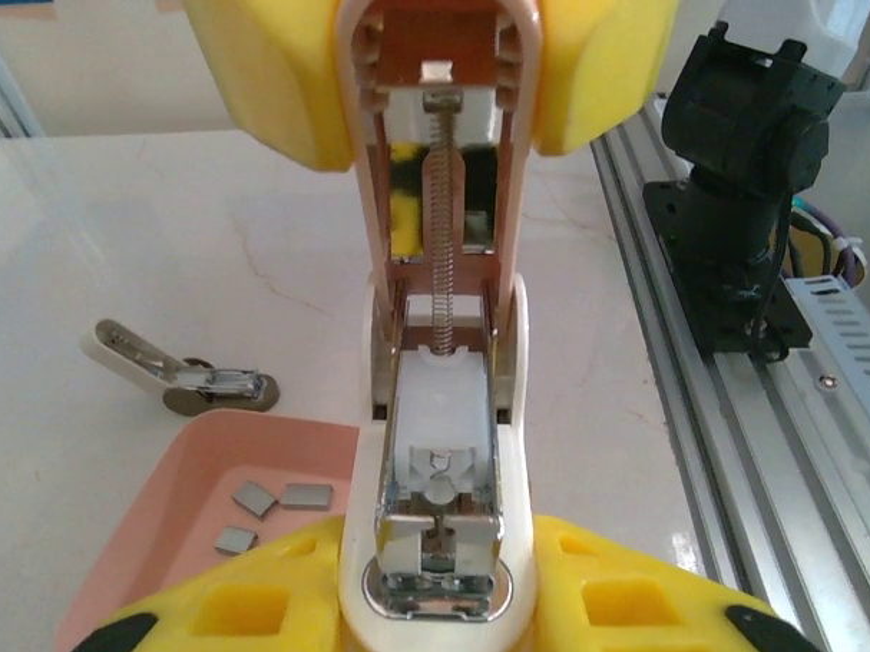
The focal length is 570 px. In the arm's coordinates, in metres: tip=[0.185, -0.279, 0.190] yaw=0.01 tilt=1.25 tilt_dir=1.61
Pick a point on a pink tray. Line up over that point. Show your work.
Pink tray: pixel (161, 545)
Spot straight below the gripper: (440, 552)
Offset right in the image ≈ -0.151 m
Offset up in the image ≈ 0.087 m
Image right, in the arm's axes = (cos(yaw), sin(yaw)) = (cos(0.01), sin(0.01)) = (1.000, 0.010)
Image up, in the arm's axes = (-sin(yaw), cos(yaw)) = (-0.010, 1.000)
Move = offset right × image right + offset up × image up = -0.151 × (1.000, 0.010) + 0.087 × (-0.010, 1.000) = (-0.152, 0.085) m
Target = tip + move = (0.185, -0.279) + (-0.152, 0.085) = (0.033, -0.194) m
Length of the move = √((-0.152)² + 0.085²) = 0.174 m
Lined up to begin with (within 0.02 m)? 0.174 ≥ 0.02, so no
